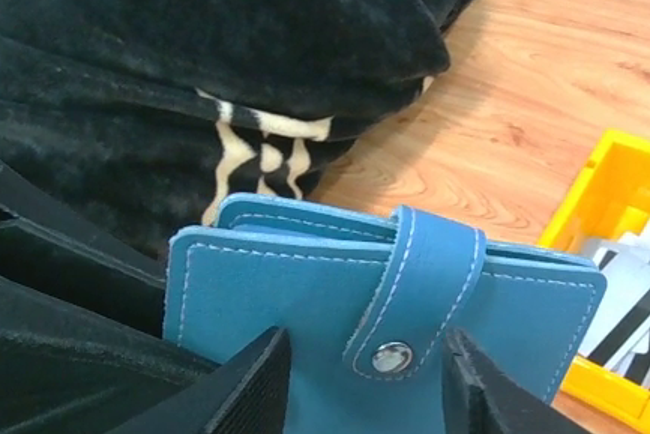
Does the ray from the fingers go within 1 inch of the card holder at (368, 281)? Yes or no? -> Yes.
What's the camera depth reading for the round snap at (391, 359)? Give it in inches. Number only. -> 6.1
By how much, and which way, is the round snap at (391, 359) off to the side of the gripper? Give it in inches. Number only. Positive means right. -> 0.2
